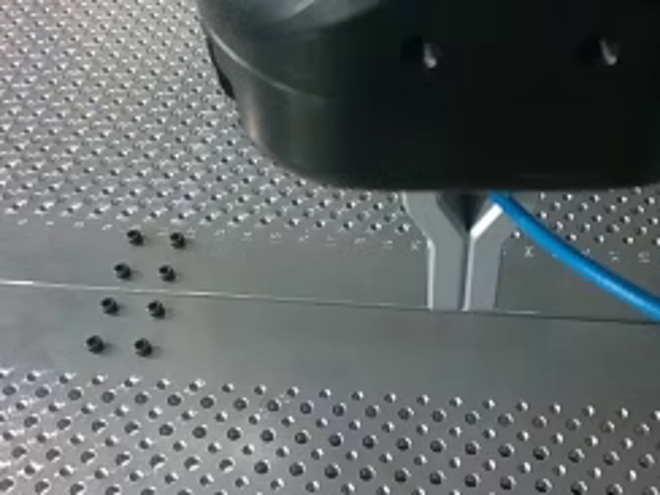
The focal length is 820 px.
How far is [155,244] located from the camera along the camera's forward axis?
1.924 feet

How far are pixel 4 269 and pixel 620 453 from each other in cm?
41.7

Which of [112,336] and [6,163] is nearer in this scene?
[112,336]

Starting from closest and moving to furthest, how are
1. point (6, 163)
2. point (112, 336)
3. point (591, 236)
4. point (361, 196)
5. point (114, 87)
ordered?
point (112, 336) → point (591, 236) → point (361, 196) → point (6, 163) → point (114, 87)

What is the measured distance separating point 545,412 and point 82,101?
44.6 cm

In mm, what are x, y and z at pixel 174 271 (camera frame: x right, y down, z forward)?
(-105, 17, 569)

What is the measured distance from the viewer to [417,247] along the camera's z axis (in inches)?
22.53

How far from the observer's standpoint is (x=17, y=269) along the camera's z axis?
22.75 inches

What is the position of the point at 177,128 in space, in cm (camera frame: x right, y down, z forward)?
(-12.0, -9.4, 66.6)

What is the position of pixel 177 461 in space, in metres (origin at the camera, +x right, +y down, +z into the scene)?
(-0.087, 0.122, 0.477)

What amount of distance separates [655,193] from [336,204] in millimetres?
237

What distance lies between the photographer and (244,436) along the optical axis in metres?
0.484

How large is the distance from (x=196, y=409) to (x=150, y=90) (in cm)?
31.0

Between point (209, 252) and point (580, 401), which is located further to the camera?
point (209, 252)

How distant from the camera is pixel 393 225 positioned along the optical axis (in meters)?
0.587

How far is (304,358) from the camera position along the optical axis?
1.699 ft

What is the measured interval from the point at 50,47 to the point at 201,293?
1.039 feet

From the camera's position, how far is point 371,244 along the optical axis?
22.71 inches

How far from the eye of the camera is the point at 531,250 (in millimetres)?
566

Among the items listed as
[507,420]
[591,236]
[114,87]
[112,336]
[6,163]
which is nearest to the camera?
[507,420]

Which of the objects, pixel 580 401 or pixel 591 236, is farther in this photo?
pixel 591 236

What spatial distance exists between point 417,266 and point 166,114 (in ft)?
0.831

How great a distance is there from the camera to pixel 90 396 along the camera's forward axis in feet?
1.670
